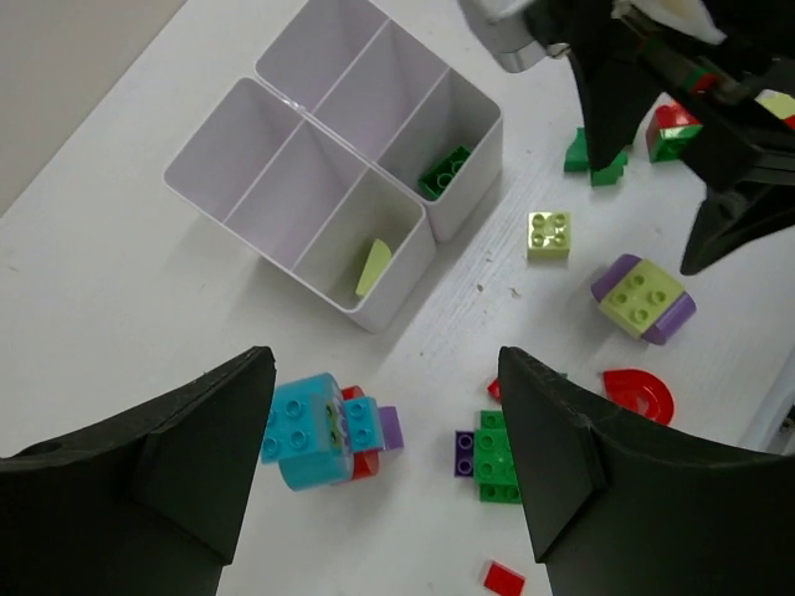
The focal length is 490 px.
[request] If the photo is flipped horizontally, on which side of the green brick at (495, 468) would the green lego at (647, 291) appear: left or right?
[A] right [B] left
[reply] B
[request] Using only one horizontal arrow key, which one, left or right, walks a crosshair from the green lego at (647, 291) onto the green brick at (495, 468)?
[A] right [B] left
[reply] B
